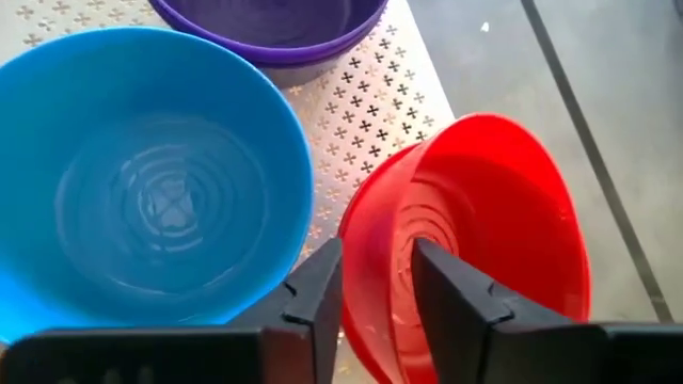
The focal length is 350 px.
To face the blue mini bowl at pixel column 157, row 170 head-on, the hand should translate 9.9 centimeters to the left and 1.0 centimeters up.
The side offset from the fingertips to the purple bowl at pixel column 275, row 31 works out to 5.2 centimeters to the left.
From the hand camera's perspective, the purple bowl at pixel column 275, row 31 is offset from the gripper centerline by 7.4 centimeters up.
